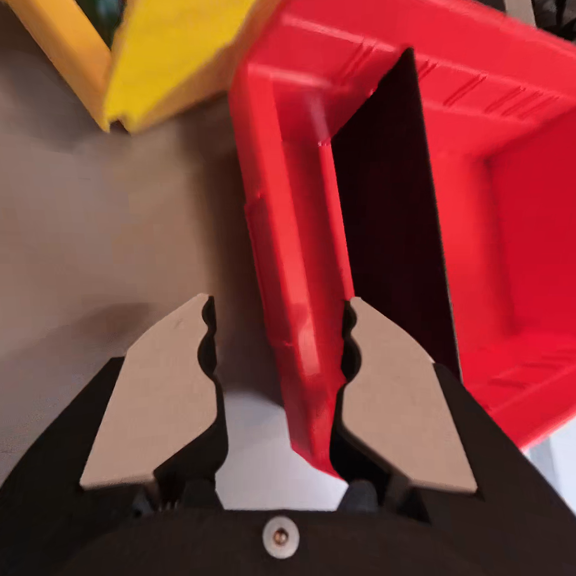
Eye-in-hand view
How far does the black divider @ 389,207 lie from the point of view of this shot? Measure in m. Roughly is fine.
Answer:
0.19
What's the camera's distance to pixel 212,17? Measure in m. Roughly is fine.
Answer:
0.13
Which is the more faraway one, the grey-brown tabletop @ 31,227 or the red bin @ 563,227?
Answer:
red bin
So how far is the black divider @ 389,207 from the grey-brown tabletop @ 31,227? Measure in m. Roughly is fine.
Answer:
0.19
